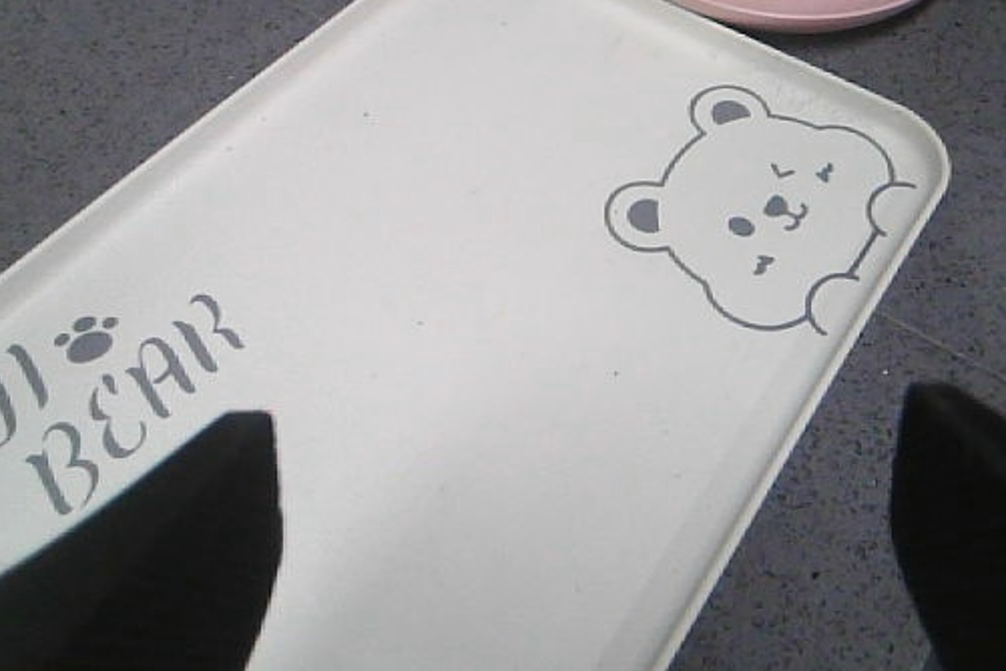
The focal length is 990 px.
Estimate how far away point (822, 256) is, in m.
0.390
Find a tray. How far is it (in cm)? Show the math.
Location: (494, 240)
Endpoints: (133, 175), (742, 530)
Size in pixels = √((742 − 133)² + (530 − 175)²) = 705 px
Real size ≈ 26.5 cm
Distance from the camera = focal length × real size ÷ size in pixels = 990 × 26.5 ÷ 705 = 37.2 cm
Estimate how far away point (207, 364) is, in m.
0.353
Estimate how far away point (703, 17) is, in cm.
47.6
